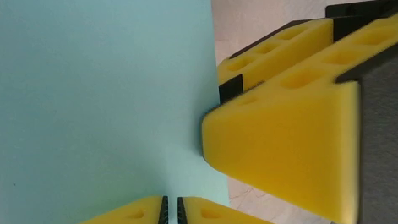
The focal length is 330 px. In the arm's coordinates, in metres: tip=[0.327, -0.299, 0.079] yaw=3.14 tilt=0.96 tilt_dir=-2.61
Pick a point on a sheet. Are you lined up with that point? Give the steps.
Sheet: at (74, 52)
Where the gripper would land, going straight down: (54, 175)
Offset right in the picture: about -0.022 m (measured in the arm's xy plane; from this camera angle, the point appears right of the landing spot)
Offset up in the picture: about 0.044 m
Picture right, in the arm's axes = (cos(yaw), sin(yaw)) = (cos(3.14), sin(3.14)) = (-1.000, 0.002)
Picture up, in the arm's axes = (-sin(yaw), cos(yaw)) = (-0.002, -1.000)
Move = offset right * picture right + offset up * picture up = -0.022 * (-1.000, 0.002) + 0.044 * (-0.002, -1.000) = (0.022, -0.044) m
Target = tip + move = (0.327, -0.299) + (0.022, -0.044) = (0.349, -0.343) m
Length of the move = sqrt(0.022^2 + (-0.044)^2) = 0.049 m
Lined up (within 0.02 m)? 0.049 >= 0.02, so no
